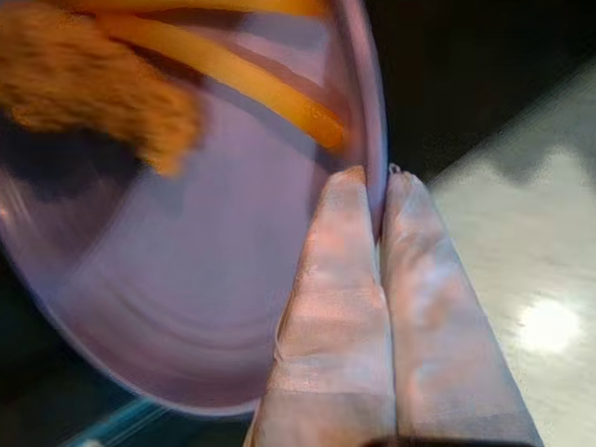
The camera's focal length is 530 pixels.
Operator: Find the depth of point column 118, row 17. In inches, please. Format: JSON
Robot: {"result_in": 6.5}
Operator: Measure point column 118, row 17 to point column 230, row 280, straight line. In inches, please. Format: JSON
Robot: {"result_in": 3.6}
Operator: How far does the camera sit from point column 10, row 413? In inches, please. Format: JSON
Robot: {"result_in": 11.7}
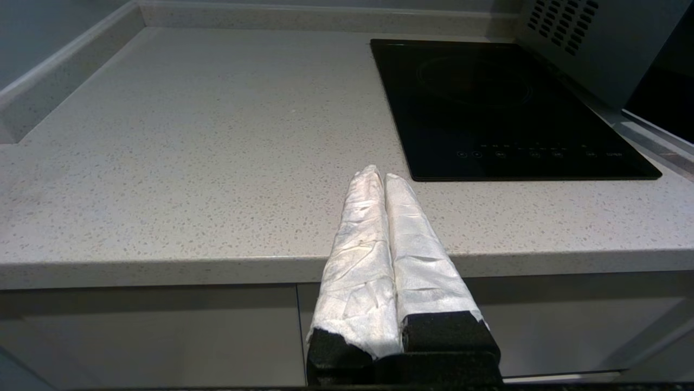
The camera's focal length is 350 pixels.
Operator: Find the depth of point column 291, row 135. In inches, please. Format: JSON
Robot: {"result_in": 17.6}
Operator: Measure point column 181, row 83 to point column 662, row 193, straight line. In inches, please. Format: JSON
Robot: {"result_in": 25.6}
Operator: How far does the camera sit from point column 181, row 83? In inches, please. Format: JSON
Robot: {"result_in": 21.0}
